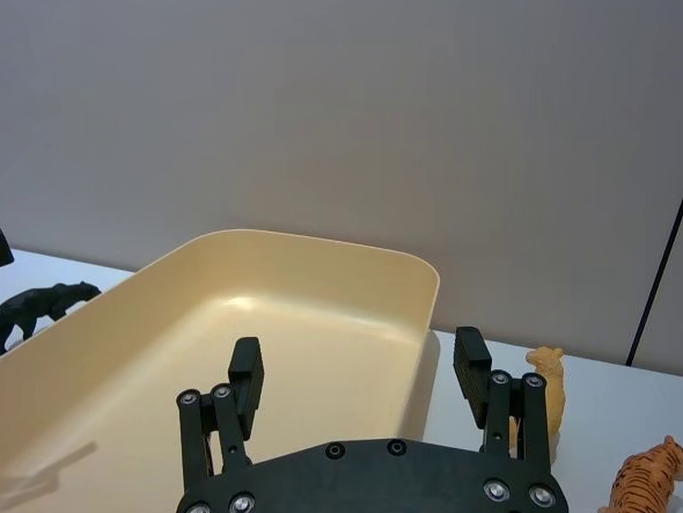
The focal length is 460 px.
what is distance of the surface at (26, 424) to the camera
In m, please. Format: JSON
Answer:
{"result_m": 0.300}
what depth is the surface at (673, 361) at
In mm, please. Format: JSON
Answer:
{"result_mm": 390}
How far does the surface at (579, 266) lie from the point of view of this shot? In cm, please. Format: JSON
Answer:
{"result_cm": 38.0}
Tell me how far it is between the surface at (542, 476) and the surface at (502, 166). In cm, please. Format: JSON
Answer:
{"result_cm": 29.6}
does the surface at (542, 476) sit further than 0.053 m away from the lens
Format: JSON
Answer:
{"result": true}
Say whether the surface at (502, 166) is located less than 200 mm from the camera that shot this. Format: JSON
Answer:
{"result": false}
